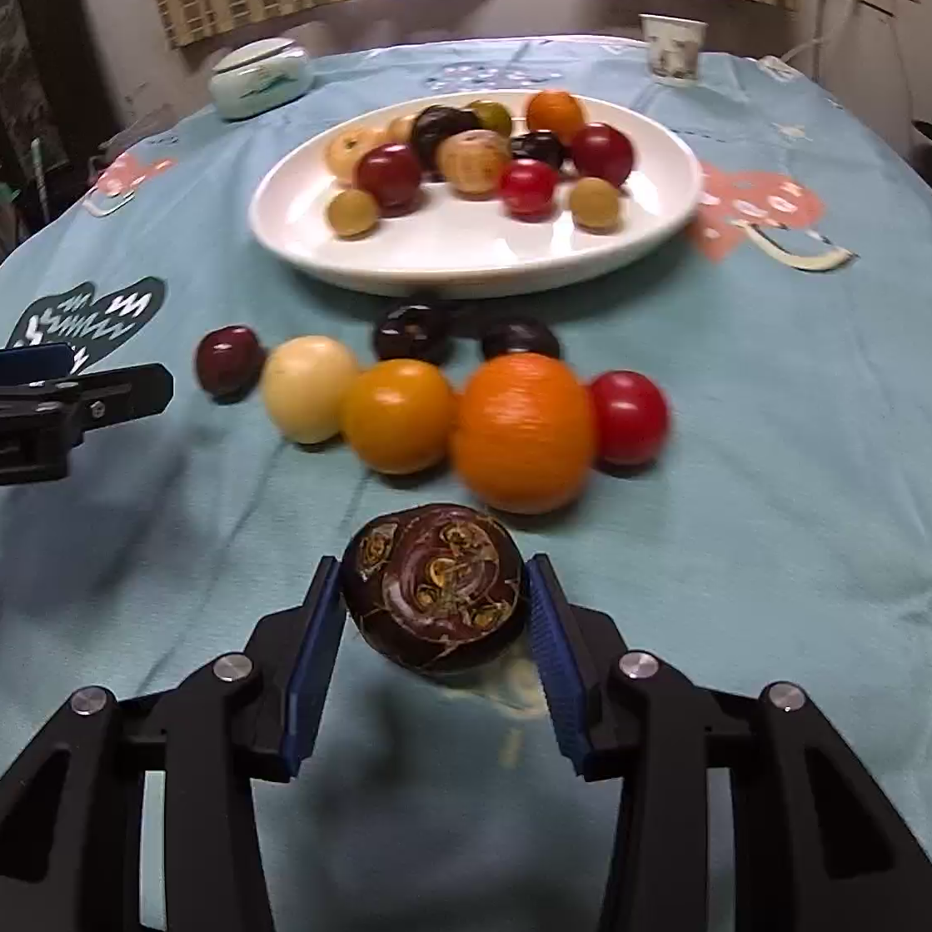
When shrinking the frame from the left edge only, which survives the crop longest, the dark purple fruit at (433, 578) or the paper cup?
the paper cup
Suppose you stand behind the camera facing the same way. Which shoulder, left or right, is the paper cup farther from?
left
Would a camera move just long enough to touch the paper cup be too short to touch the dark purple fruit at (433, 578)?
no
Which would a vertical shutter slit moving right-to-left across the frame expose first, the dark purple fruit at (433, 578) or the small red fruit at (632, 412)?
the small red fruit
